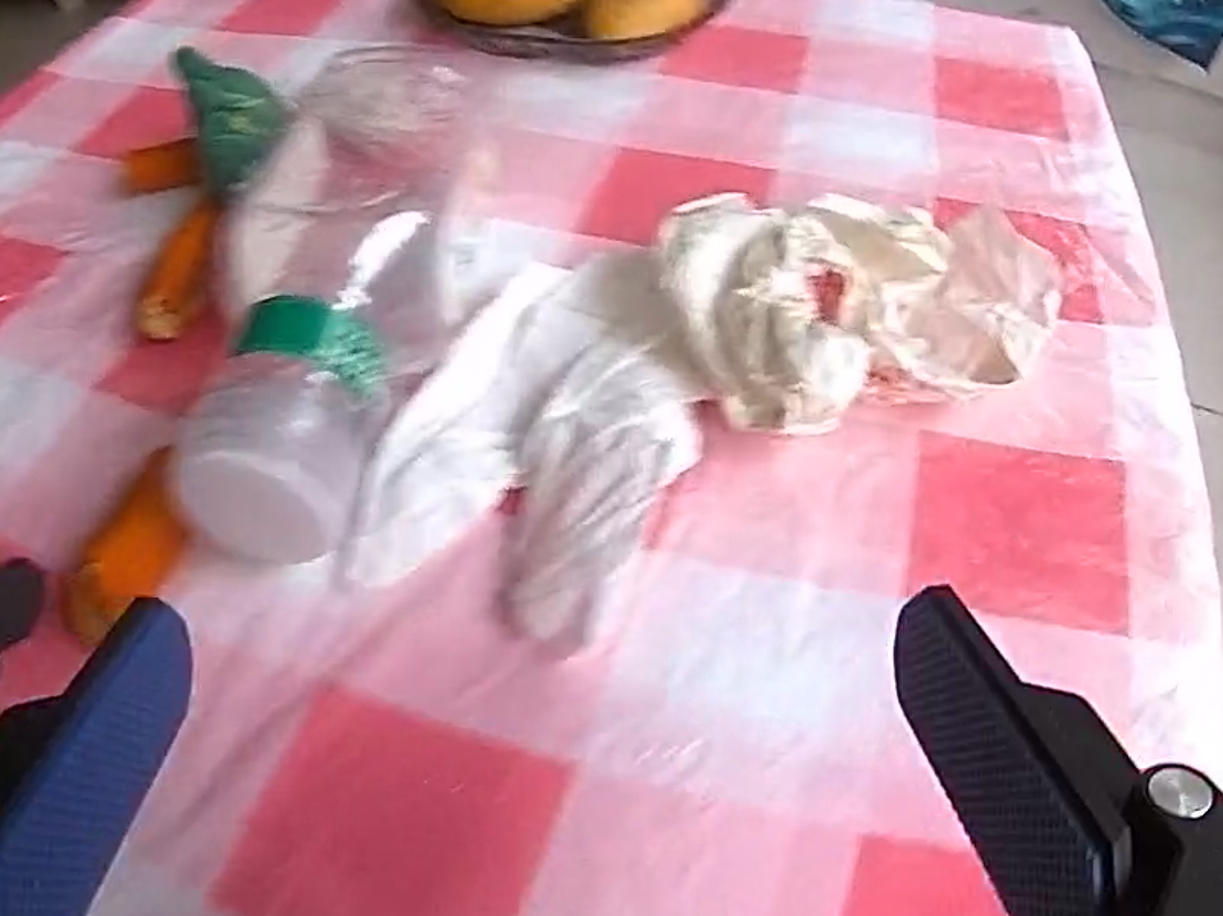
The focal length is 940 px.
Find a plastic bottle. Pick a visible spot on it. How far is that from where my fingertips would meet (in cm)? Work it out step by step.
Where the fingertips would meet: pixel (551, 612), depth ≈ 12.9 cm
Plastic bottle: pixel (343, 233), depth ≈ 21.6 cm
Ahead = object depth − fingertip depth = 21.6 − 12.9 = 8.7 cm
Right of the fingertips ≈ -4.8 cm
Down from the fingertips ≈ -6.5 cm
Total distance = √(ahead² + right² + down²) = √(8.7² + (-4.8)² + (-6.5)²) = 11.9 cm
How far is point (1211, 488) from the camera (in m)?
0.708
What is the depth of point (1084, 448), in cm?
21.7
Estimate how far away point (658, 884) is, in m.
0.153
